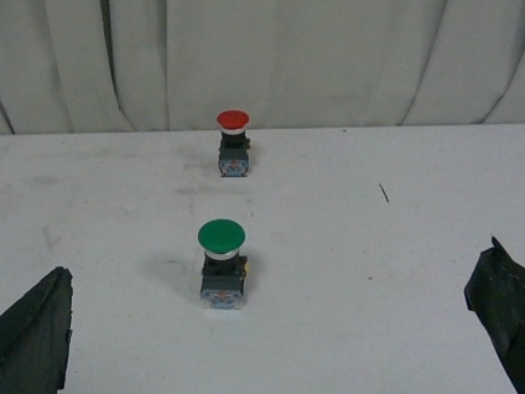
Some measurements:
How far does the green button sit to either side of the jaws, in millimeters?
2 mm left.
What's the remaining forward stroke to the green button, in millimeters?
236 mm.
